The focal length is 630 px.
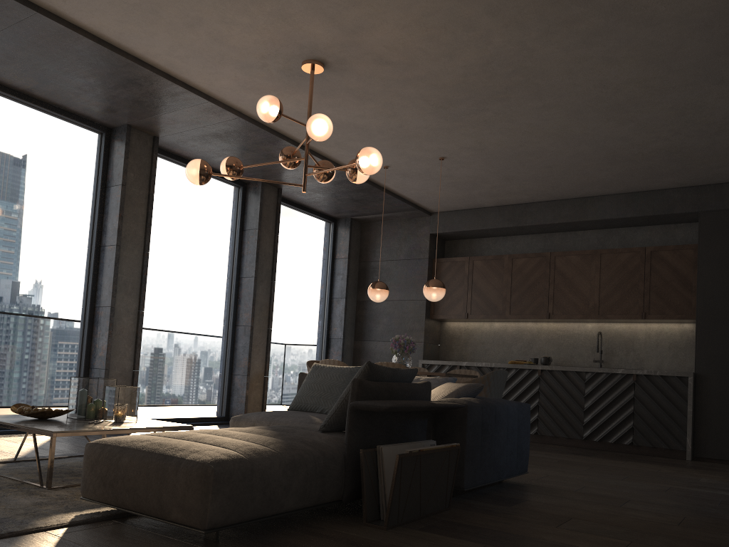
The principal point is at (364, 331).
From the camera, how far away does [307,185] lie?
7.84 m

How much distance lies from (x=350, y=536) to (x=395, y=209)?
21.4ft

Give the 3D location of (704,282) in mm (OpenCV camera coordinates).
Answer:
(3744, -537, 6925)

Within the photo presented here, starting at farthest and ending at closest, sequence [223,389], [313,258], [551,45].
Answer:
[313,258] > [223,389] > [551,45]

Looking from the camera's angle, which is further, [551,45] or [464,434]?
[551,45]

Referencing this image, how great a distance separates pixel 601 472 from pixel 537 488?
1345 millimetres

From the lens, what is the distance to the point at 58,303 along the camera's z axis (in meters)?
5.92

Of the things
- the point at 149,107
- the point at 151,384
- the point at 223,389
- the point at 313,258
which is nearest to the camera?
the point at 149,107

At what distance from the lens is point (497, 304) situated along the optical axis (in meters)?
8.42

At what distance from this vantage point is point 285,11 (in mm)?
4135

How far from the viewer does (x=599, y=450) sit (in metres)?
7.28

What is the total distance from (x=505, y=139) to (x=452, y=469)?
12.6ft

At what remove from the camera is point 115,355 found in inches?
241

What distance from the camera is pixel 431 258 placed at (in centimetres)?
897

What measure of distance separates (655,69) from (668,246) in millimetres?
3199

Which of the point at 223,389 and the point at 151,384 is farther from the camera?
the point at 223,389

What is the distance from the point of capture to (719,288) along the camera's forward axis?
22.4 feet

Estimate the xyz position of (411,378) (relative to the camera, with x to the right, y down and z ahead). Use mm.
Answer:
(275, 280, 3711)

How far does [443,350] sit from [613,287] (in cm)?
257

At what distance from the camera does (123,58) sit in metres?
4.82

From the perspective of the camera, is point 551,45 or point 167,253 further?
point 167,253

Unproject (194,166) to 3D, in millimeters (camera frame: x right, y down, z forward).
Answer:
(-1222, -1186, 4526)

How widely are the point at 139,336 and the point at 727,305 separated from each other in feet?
20.4
